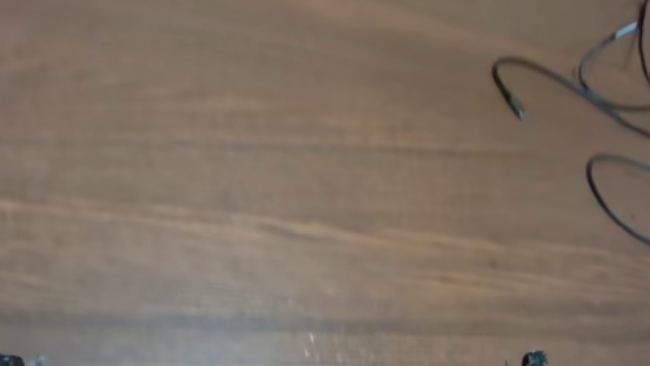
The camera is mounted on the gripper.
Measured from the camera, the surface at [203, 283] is 11 in away.
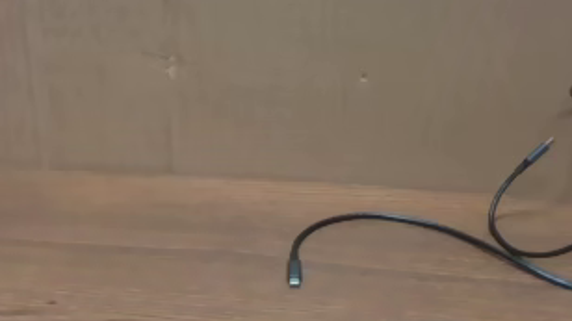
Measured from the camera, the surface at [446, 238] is 21 in away.
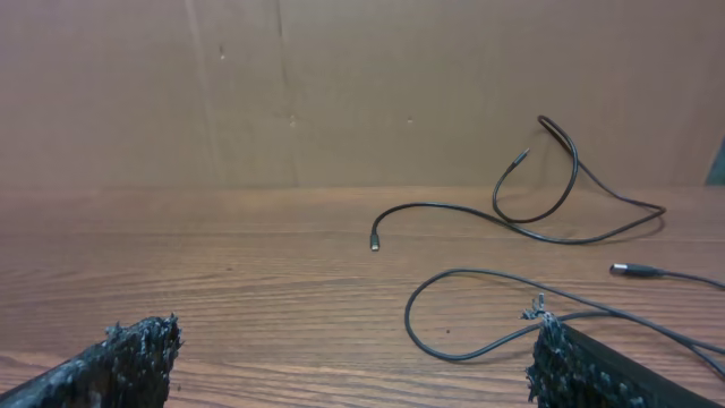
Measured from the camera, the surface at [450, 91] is 22 in away.
